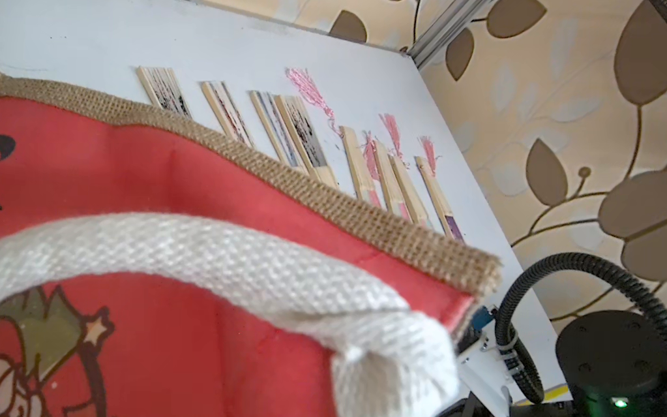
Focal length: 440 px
The point at x=310, y=270 — depth? ~3.5 inches.
Can you tell if the point at x=295, y=212 is more than 10 inches away from the camera? No.
How much distance separates the camera from the point at x=512, y=53? ~34.4 inches.
What depth does the camera see the point at x=614, y=66 at? ~30.4 inches.
Could you check if the point at x=586, y=85 is closer to the camera than 20 inches? No.
